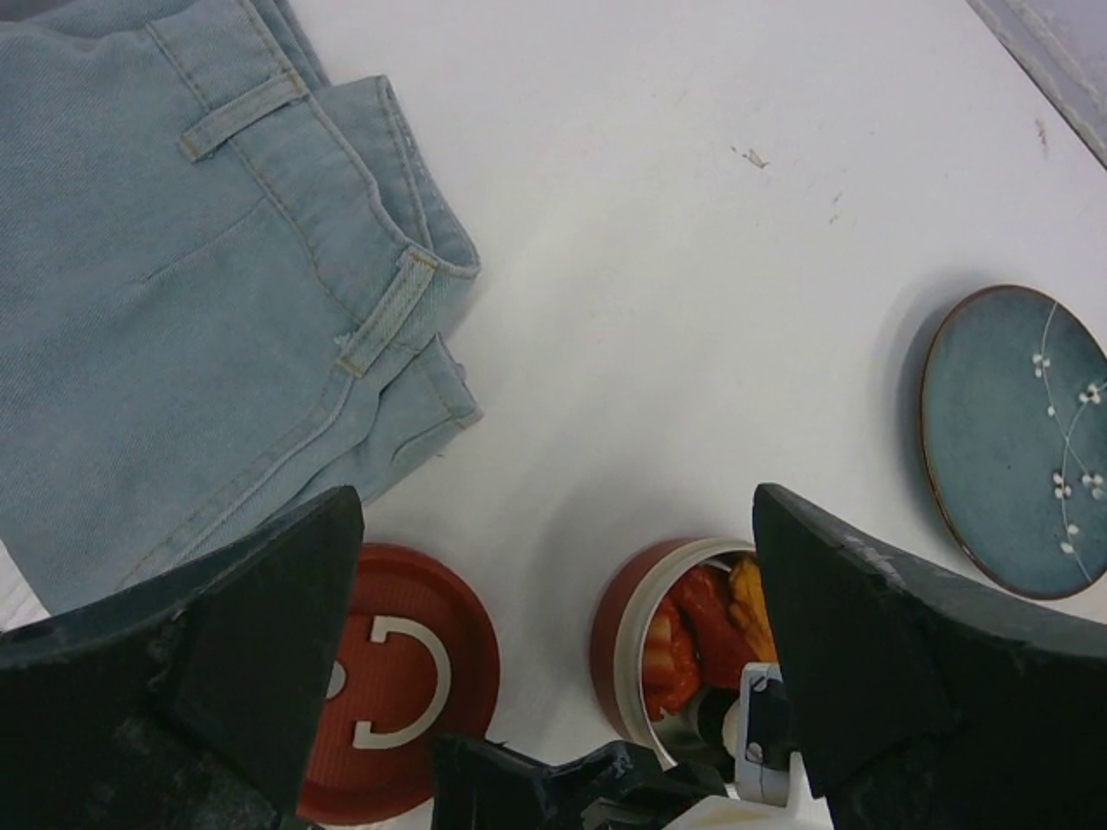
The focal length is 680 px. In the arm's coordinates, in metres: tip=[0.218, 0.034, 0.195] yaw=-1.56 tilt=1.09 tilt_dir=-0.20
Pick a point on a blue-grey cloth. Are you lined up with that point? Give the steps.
Blue-grey cloth: pixel (239, 263)
Spot straight below the gripper: (415, 517)
Error right in the image ≈ -0.082 m
Error up in the image ≈ 0.106 m
Image right, in the arm's axes = (cos(yaw), sin(yaw)) = (cos(-1.56), sin(-1.56)) = (0.011, -1.000)
Image up, in the arm's axes = (-sin(yaw), cos(yaw)) = (1.000, 0.011)
Move = error right × image right + error up × image up = -0.082 × (0.011, -1.000) + 0.106 × (1.000, 0.011) = (0.105, 0.083) m
New position = tip + move = (0.218, 0.034) + (0.105, 0.083) = (0.323, 0.117) m
Length of the move = √(0.105² + 0.083²) = 0.134 m
Lined up (within 0.02 m)? 0.134 ≥ 0.02, so no
